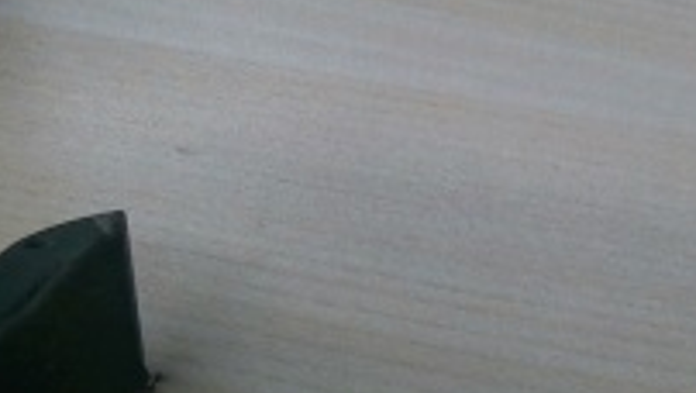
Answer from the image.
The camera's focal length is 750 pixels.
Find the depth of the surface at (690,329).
114 millimeters
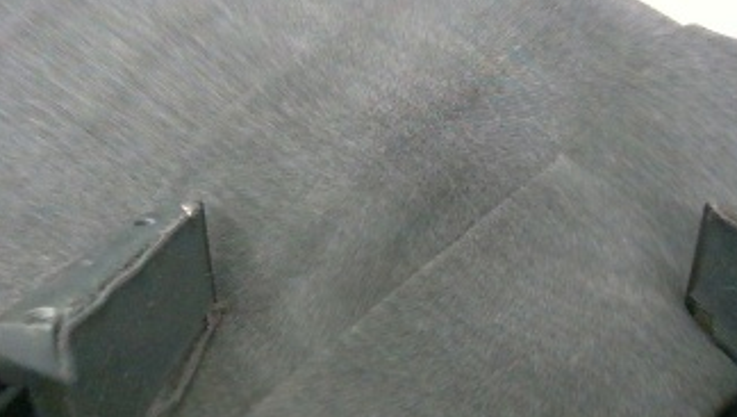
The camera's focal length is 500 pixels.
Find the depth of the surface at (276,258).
100 millimeters
